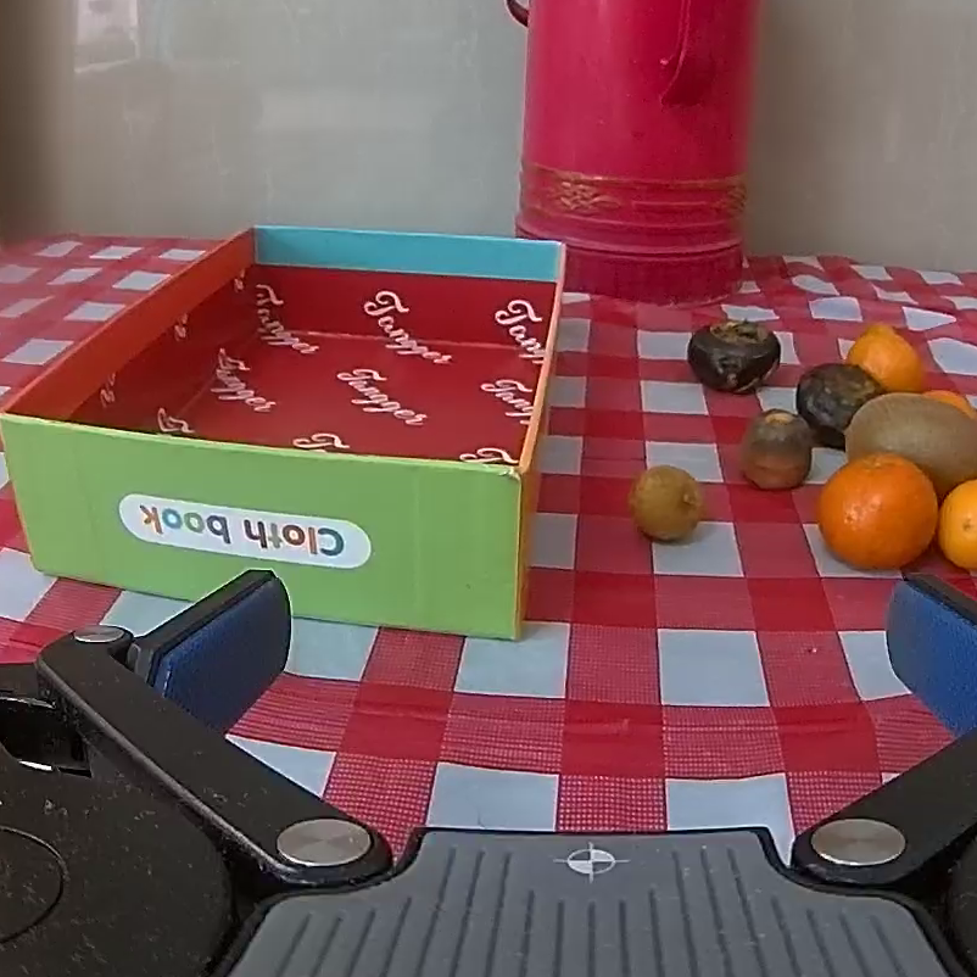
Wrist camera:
Horizontal move in the image needed to bring the small brown fruit seen at (665, 503) to the kiwi: right.
Pushing the tall red thermos to the kiwi moves it, in depth from the camera, closer
Distance to the camera of the tall red thermos, compared with the small brown fruit seen at (665, 503): farther.
Left/right direction to push the kiwi to the tall red thermos: left.
Vertical direction in the photo, the tall red thermos to the small brown fruit seen at (665, 503): down.
Along the image's vertical axis, the tall red thermos is displaced from the kiwi in this direction: up.
